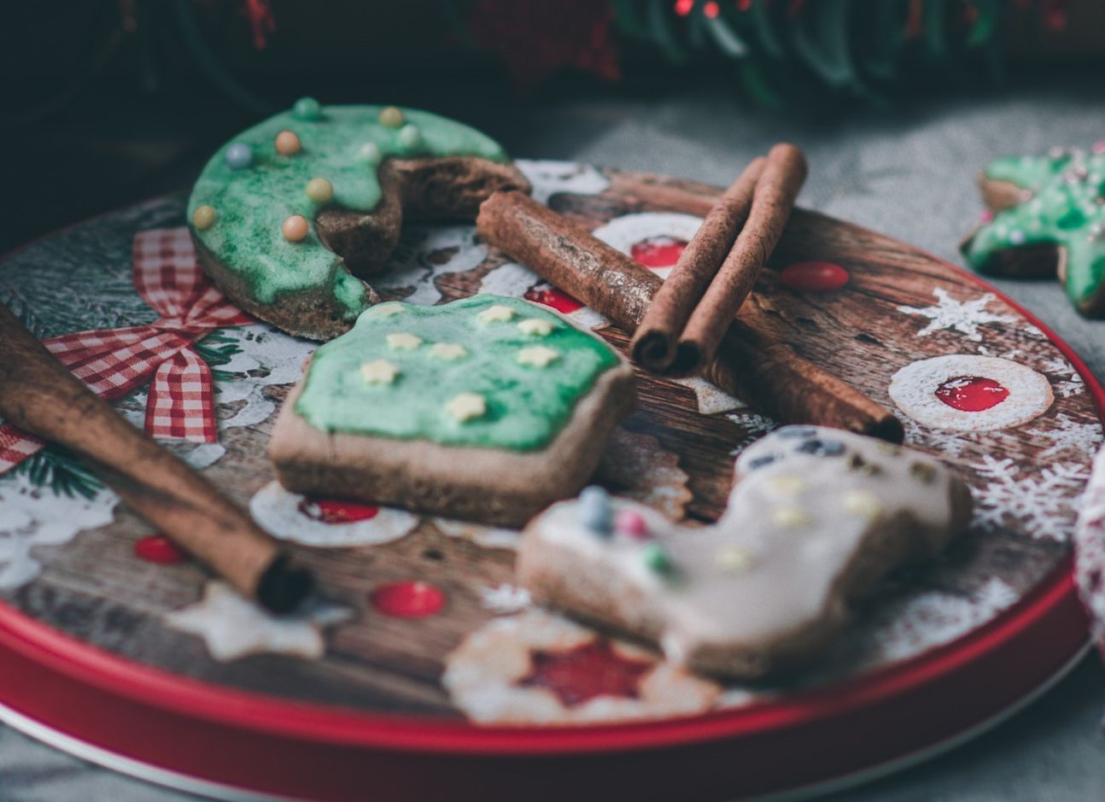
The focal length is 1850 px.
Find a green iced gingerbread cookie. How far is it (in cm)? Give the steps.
Position in the image: (330, 204)
Opposite edges: (201, 260), (487, 138)
Size in pixels = √((487 − 201)² + (260 − 138)²) = 311 px
Real size ≈ 5.6 cm
Distance from the camera = focal length × real size ÷ size in pixels = 1850 × 5.6 ÷ 311 = 33.3 cm
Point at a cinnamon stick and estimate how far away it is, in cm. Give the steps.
Position in the image: (632, 298)
Opposite edges: (480, 209), (901, 441)
Size in pixels = √((901 − 480)² + (441 − 209)²) = 481 px
Real size ≈ 8.2 cm
Distance from the camera = focal length × real size ÷ size in pixels = 1850 × 8.2 ÷ 481 = 31.5 cm
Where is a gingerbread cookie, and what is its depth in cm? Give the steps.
Position in the image: (749, 553)
Opposite edges: (537, 599), (968, 500)
Size in pixels = √((968 − 537)² + (599 − 500)²) = 442 px
Real size ≈ 6.0 cm
Distance from the camera = focal length × real size ÷ size in pixels = 1850 × 6.0 ÷ 442 = 25.1 cm
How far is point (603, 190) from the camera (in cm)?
37.2
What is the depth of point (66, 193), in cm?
41.3
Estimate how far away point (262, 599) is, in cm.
25.4
